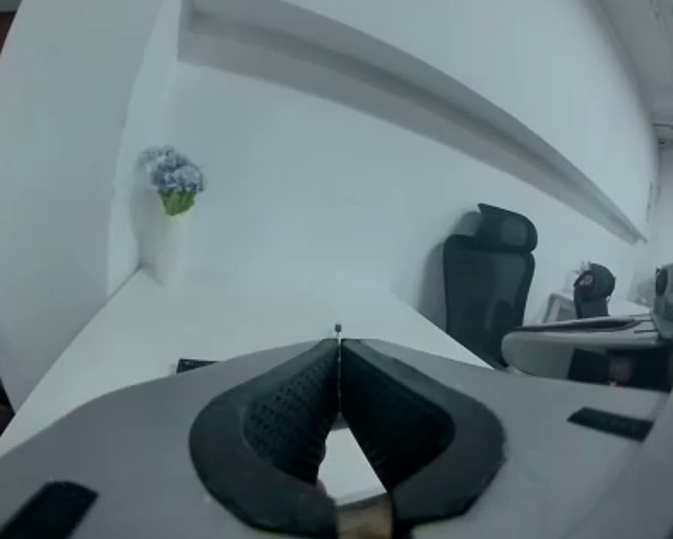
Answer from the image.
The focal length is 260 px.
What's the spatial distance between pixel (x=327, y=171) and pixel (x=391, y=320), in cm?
45.7

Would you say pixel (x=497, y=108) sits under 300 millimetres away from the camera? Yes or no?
no

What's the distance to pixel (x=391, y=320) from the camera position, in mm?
694

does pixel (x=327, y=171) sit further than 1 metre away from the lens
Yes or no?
no

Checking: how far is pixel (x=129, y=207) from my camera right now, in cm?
47.5

